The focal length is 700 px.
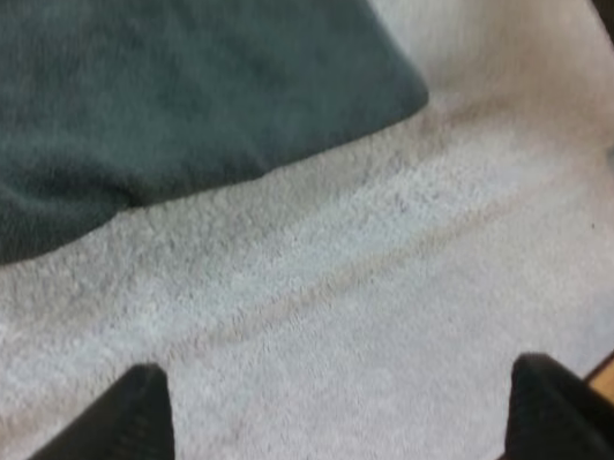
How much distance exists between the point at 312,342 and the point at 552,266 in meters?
0.213

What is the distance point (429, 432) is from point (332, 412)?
6.6 centimetres

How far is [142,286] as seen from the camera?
1.080ft

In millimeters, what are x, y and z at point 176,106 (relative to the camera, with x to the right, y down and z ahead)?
(-68, -64, 366)

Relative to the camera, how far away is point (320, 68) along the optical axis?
42.7 centimetres

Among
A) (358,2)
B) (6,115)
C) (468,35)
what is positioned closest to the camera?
(6,115)

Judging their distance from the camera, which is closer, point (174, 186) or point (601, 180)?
point (174, 186)

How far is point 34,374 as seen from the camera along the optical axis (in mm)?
293

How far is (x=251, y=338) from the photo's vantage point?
353 mm

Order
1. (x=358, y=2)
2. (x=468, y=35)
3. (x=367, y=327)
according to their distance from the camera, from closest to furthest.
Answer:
(x=367, y=327), (x=358, y=2), (x=468, y=35)

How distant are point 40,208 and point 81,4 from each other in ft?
0.367

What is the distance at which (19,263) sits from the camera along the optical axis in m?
0.303

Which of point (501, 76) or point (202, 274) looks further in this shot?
point (501, 76)

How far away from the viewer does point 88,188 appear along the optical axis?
328 millimetres

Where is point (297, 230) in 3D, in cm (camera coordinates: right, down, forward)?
(-0.5, 0.0, 38.5)

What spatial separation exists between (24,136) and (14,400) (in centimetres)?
11.6

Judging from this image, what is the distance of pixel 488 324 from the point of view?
44.5cm

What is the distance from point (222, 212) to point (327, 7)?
16.6cm

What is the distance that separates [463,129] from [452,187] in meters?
0.048

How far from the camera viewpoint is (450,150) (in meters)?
0.472

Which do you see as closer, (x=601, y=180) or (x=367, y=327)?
(x=367, y=327)

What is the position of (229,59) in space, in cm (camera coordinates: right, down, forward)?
(-4.3, -9.5, 39.4)

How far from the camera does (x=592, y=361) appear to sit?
1.605ft
